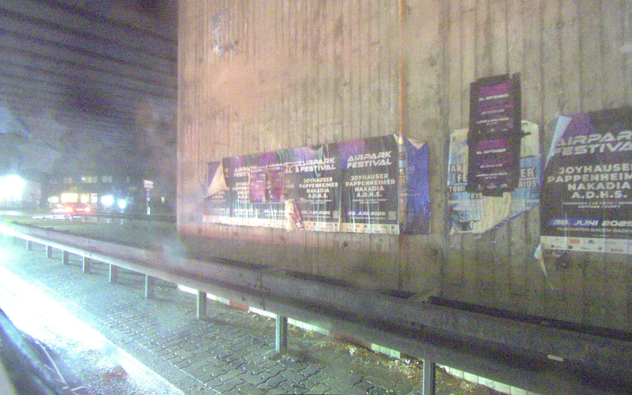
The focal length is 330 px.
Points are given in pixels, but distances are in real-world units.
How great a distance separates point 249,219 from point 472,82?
2.71 meters

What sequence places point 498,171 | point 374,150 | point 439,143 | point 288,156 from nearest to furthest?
point 498,171 → point 439,143 → point 374,150 → point 288,156

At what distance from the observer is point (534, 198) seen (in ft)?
7.08

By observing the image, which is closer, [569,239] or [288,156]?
[569,239]

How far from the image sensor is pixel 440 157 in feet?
8.53

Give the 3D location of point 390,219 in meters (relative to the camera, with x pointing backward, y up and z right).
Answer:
(-2.78, -0.19, 0.67)

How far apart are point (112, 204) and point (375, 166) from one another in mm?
63488

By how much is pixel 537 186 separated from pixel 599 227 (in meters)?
0.39

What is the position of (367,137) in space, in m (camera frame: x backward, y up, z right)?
(-2.92, 0.51, 0.50)

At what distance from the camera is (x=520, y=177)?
2186 mm

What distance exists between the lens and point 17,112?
43.5ft

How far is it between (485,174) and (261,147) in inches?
94.0

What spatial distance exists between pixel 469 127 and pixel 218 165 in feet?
10.1

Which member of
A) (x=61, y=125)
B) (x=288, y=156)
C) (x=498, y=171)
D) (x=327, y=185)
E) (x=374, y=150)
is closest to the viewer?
(x=498, y=171)

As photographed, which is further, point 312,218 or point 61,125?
point 61,125

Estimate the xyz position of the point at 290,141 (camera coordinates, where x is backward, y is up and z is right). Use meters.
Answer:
(-3.57, 0.58, -0.23)

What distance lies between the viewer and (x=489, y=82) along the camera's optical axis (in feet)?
7.64

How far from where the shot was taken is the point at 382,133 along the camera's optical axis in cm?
284

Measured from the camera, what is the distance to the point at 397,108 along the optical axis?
2.79 metres

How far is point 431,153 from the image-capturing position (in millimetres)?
2635

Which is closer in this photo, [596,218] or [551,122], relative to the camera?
[596,218]

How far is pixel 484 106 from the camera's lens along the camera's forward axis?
2.35m

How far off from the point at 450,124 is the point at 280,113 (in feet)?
6.04
